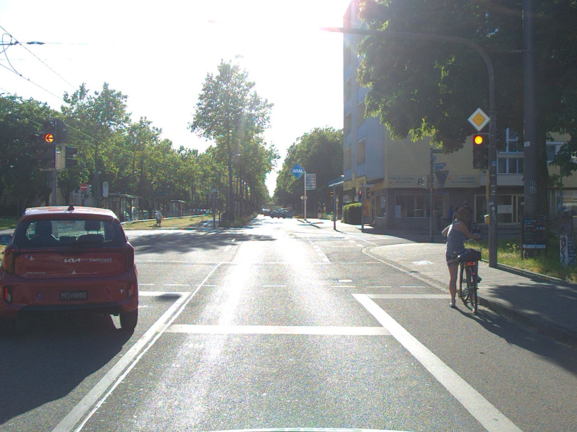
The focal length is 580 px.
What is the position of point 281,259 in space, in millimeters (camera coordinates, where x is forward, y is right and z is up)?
(18054, -203, -1275)

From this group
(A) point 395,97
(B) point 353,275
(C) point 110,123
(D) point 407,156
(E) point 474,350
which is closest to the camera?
(E) point 474,350

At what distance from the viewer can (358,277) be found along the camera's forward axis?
43.9ft

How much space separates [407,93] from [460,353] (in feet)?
37.8

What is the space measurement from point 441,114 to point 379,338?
14112 millimetres

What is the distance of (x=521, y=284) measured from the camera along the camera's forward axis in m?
11.2

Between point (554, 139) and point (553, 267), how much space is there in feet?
28.9

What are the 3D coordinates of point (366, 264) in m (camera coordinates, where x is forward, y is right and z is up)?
(16.37, 2.20, -1.29)

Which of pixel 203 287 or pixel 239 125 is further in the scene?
pixel 239 125

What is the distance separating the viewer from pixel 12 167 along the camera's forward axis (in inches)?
2805

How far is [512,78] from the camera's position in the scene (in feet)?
54.7

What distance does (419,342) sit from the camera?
6.91m

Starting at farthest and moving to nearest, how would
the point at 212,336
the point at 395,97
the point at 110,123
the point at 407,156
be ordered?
the point at 110,123 > the point at 407,156 > the point at 395,97 > the point at 212,336

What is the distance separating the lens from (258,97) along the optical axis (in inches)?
2168

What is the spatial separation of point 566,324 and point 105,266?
18.9ft

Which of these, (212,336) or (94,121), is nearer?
(212,336)

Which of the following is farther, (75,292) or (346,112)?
(346,112)

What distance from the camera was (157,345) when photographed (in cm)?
672

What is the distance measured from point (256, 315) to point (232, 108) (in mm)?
44259

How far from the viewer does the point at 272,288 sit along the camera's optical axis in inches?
447

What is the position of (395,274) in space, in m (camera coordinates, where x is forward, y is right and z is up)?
(13.93, 2.56, -1.33)

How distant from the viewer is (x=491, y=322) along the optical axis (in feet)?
26.8

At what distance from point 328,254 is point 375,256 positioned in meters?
1.92
